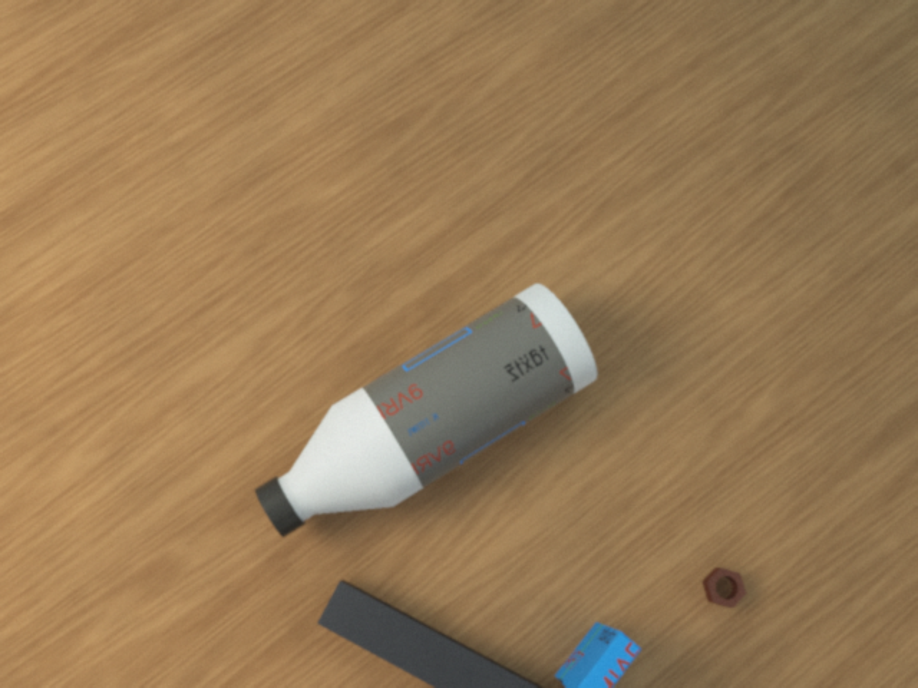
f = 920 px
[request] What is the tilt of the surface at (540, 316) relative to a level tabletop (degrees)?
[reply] Approximately 20°.
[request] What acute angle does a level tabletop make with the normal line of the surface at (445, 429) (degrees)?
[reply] Approximately 63°.
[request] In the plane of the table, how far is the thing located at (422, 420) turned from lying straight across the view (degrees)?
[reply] Approximately 32°.
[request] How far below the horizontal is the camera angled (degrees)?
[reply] Approximately 77°.
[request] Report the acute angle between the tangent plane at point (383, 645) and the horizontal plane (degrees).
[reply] Approximately 0°.
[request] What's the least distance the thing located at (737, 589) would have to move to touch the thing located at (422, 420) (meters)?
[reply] Approximately 0.12 metres.
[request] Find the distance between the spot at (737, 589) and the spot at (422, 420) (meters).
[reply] Approximately 0.20 metres.
